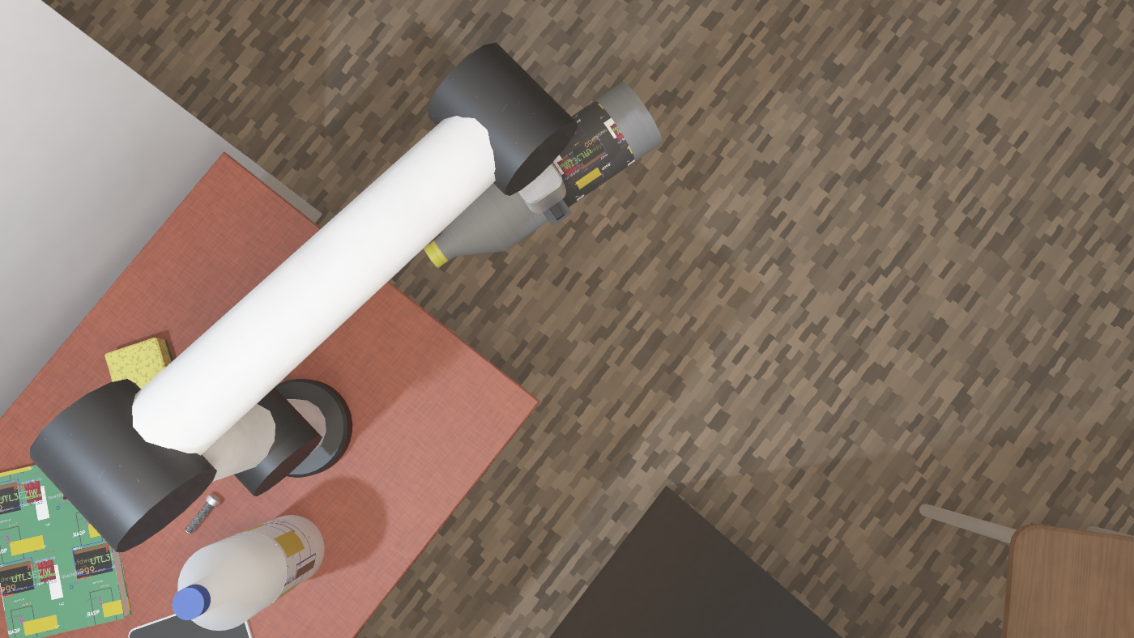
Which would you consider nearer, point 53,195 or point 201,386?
point 201,386

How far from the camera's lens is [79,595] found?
3.716 ft

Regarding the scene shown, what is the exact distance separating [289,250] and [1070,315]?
1782 millimetres

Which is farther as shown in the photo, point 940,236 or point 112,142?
point 940,236

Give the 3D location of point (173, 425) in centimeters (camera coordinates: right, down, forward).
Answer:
(-31.1, 8.4, 71.1)

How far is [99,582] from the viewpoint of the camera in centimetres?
113.4

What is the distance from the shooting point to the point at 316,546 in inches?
44.17

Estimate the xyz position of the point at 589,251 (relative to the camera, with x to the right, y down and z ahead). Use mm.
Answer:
(52, -158, 2106)

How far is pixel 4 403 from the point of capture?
1.478 m

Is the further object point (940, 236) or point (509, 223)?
point (940, 236)

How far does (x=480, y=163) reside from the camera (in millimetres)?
794

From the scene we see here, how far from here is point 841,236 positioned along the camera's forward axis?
2.108 metres

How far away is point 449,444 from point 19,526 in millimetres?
552

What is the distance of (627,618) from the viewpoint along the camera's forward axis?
4.817 ft

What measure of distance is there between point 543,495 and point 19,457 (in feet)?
3.699

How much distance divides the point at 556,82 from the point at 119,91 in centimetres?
113.2

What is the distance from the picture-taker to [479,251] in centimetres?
108.4

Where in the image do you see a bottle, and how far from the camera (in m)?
[581, 168], 1.054 m
